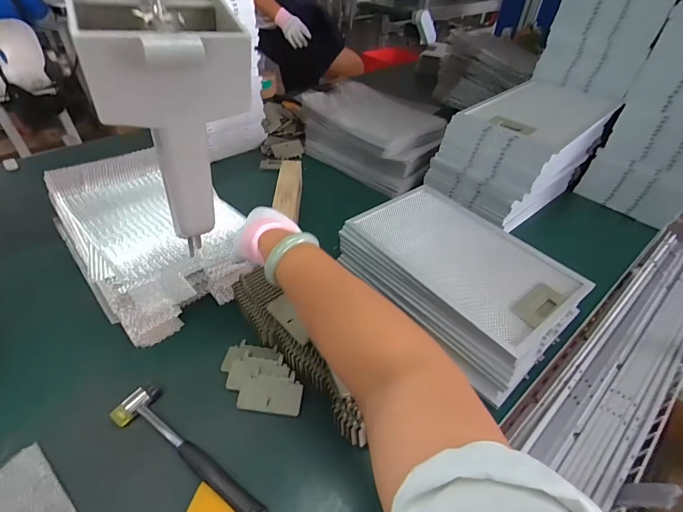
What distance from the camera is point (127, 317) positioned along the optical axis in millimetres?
523

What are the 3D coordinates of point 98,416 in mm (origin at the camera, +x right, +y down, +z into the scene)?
(-319, 211, 482)

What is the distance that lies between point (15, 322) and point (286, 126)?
0.746 metres

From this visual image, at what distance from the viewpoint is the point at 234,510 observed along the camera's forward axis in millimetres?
407

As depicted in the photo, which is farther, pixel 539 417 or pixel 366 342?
pixel 539 417

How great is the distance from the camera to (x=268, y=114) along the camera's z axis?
103.6cm

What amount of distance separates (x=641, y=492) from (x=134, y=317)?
0.787 metres

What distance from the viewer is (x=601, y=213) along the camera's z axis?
2.862ft

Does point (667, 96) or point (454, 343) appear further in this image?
point (667, 96)

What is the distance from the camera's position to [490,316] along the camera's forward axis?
0.487 meters

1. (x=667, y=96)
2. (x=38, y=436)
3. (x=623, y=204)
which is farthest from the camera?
(x=623, y=204)

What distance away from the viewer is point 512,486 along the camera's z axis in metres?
0.206

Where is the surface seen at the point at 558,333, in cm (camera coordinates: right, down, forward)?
(31.5, 11.1, 53.3)

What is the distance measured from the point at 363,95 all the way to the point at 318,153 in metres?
0.210

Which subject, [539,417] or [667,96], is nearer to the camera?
[539,417]

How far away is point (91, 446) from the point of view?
0.454m

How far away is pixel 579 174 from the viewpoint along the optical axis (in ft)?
2.898

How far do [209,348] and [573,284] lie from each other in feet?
1.791

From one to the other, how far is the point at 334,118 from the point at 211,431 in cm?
72.6

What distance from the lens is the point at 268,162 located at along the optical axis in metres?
0.969

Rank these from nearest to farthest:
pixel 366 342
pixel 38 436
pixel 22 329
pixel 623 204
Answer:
pixel 366 342, pixel 38 436, pixel 22 329, pixel 623 204

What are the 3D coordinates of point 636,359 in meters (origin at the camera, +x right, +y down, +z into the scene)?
(0.586, 0.205, 0.730)

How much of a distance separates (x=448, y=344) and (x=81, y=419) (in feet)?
1.654
